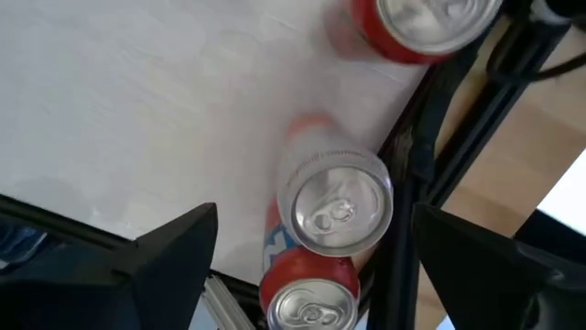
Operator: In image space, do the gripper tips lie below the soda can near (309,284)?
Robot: no
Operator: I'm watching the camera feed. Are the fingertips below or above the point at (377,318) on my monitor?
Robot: above
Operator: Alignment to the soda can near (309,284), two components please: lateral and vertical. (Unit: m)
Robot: left: 0.000 metres, then down: 0.069 metres
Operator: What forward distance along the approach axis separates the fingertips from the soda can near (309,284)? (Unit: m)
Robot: 0.039 metres
